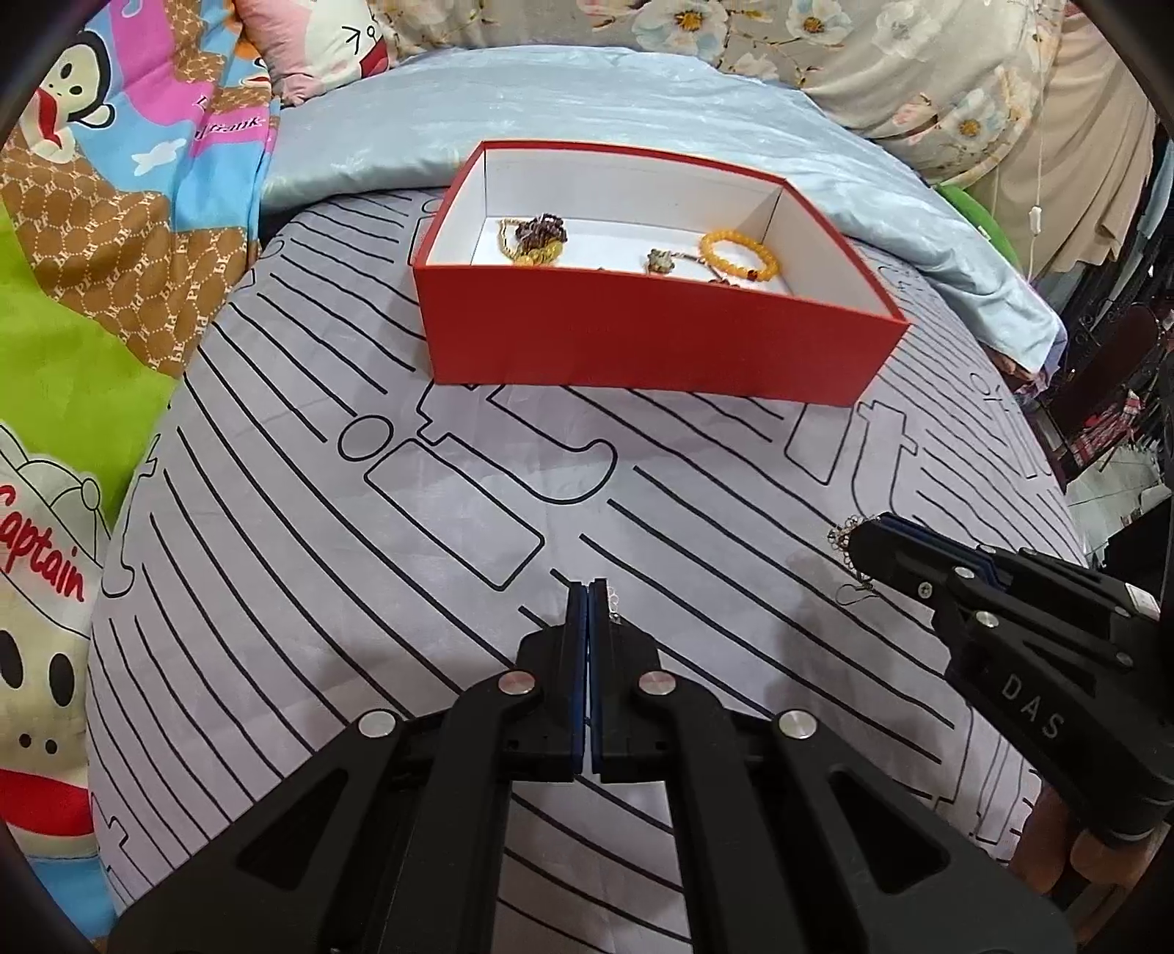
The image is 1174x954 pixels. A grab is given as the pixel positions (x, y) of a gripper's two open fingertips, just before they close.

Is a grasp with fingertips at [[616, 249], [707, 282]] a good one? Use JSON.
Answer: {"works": false, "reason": "slips"}

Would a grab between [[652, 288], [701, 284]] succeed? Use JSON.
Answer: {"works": false, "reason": "misses"}

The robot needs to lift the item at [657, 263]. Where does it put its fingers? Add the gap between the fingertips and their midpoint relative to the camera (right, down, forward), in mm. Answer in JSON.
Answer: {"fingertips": [[651, 283], [669, 247]], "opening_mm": 53, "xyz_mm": [48, -139, 271]}

